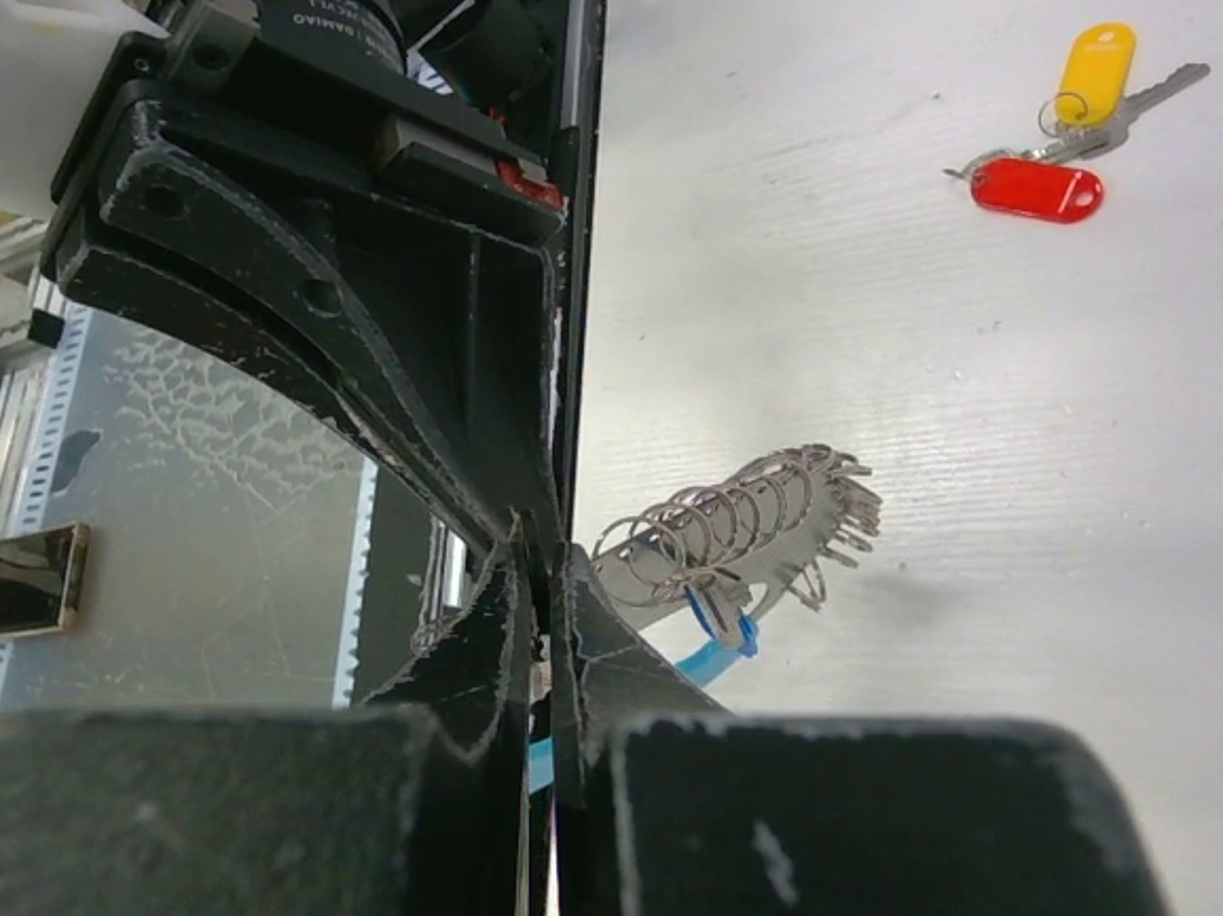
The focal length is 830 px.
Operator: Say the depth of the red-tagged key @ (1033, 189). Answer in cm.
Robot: roughly 33.4 cm
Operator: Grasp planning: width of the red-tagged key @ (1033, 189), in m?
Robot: roughly 0.022 m
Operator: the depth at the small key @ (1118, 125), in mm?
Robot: roughly 328 mm
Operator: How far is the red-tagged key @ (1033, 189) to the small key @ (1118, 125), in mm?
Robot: roughly 39 mm
